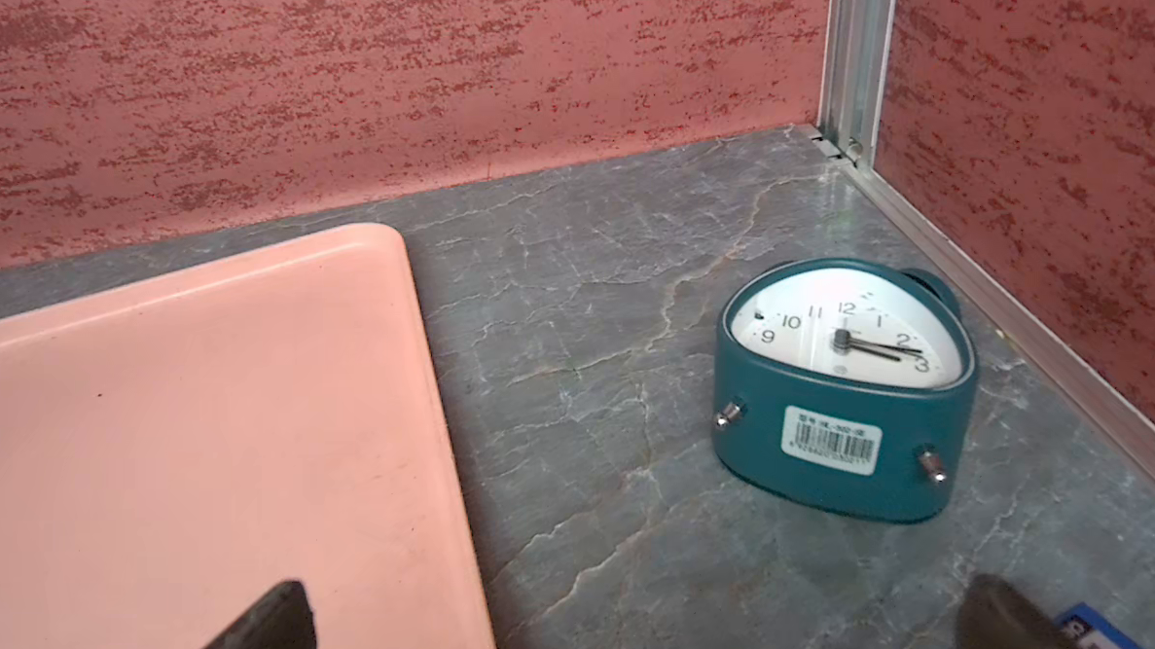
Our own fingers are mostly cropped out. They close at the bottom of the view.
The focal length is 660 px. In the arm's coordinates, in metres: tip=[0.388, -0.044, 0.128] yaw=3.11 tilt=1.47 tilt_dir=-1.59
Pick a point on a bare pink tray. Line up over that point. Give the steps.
Bare pink tray: pixel (54, 488)
Where the gripper would land: below the image
Error right in the image ≈ -0.241 m
Error up in the image ≈ 0.125 m
Image right, in the arm's axes = (cos(yaw), sin(yaw)) = (cos(3.11), sin(3.11)) = (-1.000, 0.032)
Image up, in the arm's axes = (-sin(yaw), cos(yaw)) = (-0.032, -1.000)
Move = error right × image right + error up × image up = -0.241 × (-1.000, 0.032) + 0.125 × (-0.032, -1.000) = (0.237, -0.133) m
Target = tip + move = (0.388, -0.044) + (0.237, -0.133) = (0.625, -0.177) m
Distance to move = √(0.237² + (-0.133)²) = 0.272 m
Lined up before the move (within 0.02 m)? 0.272 ≥ 0.02, so no
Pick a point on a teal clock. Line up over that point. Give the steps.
Teal clock: pixel (843, 388)
Where the gripper would land: below the image
Error right in the image ≈ 0.065 m
Error up in the image ≈ 0.098 m
Image right, in the arm's axes = (cos(yaw), sin(yaw)) = (cos(3.11), sin(3.11)) = (-1.000, 0.032)
Image up, in the arm's axes = (-sin(yaw), cos(yaw)) = (-0.032, -1.000)
Move = error right × image right + error up × image up = 0.065 × (-1.000, 0.032) + 0.098 × (-0.032, -1.000) = (-0.068, -0.096) m
Target = tip + move = (0.388, -0.044) + (-0.068, -0.096) = (0.320, -0.140) m
Distance to move = √((-0.068)² + (-0.096)²) = 0.118 m
Lined up before the move (within 0.02 m)? 0.118 ≥ 0.02, so no
